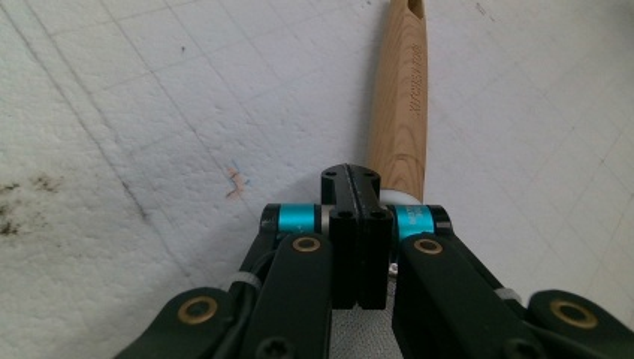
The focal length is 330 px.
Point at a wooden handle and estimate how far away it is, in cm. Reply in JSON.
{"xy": [399, 106], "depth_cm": 11.6}
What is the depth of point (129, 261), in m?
0.086
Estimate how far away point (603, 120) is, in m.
0.200
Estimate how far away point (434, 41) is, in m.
0.170
